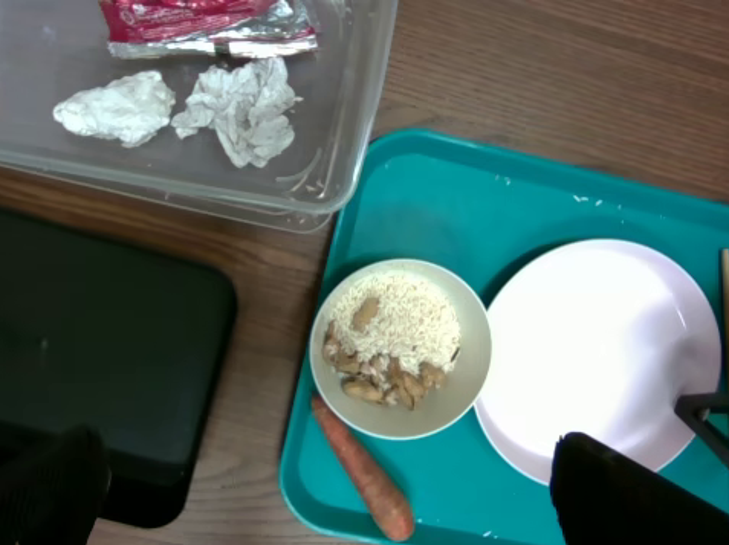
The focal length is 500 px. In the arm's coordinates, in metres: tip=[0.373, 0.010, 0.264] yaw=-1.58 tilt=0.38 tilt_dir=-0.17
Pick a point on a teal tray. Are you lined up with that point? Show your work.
Teal tray: pixel (463, 205)
Where the gripper would land: (307, 292)
Error right in the image ≈ 0.112 m
Error up in the image ≈ 0.065 m
Image right, in the arm's axes = (cos(yaw), sin(yaw)) = (cos(-1.58), sin(-1.58)) = (-0.009, -1.000)
Image up, in the arm's axes = (-sin(yaw), cos(yaw)) = (1.000, -0.009)
Move = error right × image right + error up × image up = 0.112 × (-0.009, -1.000) + 0.065 × (1.000, -0.009) = (0.064, -0.113) m
New position = tip + move = (0.373, 0.010) + (0.064, -0.113) = (0.437, -0.103) m
Distance to move = √(0.064² + (-0.113)²) = 0.130 m
Lined up (within 0.02 m)? 0.130 ≥ 0.02, so no
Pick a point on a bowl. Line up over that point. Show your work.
Bowl: pixel (388, 422)
Where the gripper would land: (307, 292)
Error right in the image ≈ 0.056 m
Error up in the image ≈ -0.084 m
Image right, in the arm's axes = (cos(yaw), sin(yaw)) = (cos(-1.58), sin(-1.58)) = (-0.009, -1.000)
Image up, in the arm's axes = (-sin(yaw), cos(yaw)) = (1.000, -0.009)
Move = error right × image right + error up × image up = 0.056 × (-0.009, -1.000) + (-0.084) × (1.000, -0.009) = (-0.085, -0.055) m
New position = tip + move = (0.373, 0.010) + (-0.085, -0.055) = (0.288, -0.045) m
Distance to move = √((-0.085)² + (-0.055)²) = 0.101 m
Lined up to begin with (within 0.02 m)? 0.101 ≥ 0.02, so no
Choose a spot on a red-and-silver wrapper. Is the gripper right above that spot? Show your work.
Red-and-silver wrapper: pixel (254, 29)
Where the gripper would land: (307, 292)
Error right in the image ≈ -0.035 m
Error up in the image ≈ 0.169 m
Image right, in the arm's axes = (cos(yaw), sin(yaw)) = (cos(-1.58), sin(-1.58)) = (-0.009, -1.000)
Image up, in the arm's axes = (-sin(yaw), cos(yaw)) = (1.000, -0.009)
Move = error right × image right + error up × image up = -0.035 × (-0.009, -1.000) + 0.169 × (1.000, -0.009) = (0.169, 0.033) m
New position = tip + move = (0.373, 0.010) + (0.169, 0.033) = (0.542, 0.043) m
Distance to move = √(0.169² + 0.033²) = 0.172 m
Lined up (within 0.02 m)? 0.172 ≥ 0.02, so no
